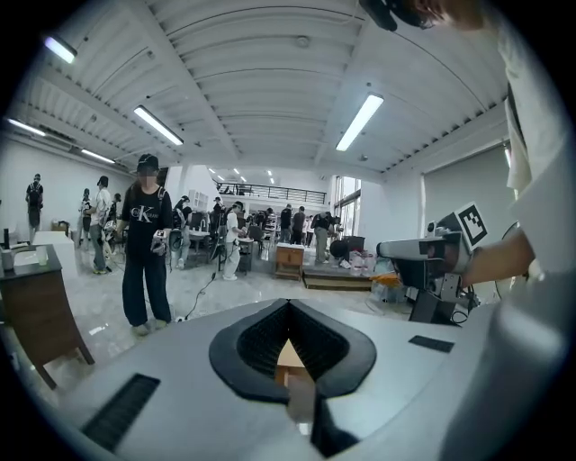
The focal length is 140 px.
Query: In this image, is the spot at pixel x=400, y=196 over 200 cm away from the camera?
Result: yes
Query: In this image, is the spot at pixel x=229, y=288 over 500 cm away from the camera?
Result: no
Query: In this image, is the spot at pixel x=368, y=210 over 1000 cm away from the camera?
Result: no
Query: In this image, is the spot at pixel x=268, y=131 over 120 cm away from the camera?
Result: yes
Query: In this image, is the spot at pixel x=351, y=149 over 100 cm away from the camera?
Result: yes
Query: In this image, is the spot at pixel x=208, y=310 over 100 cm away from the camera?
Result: yes
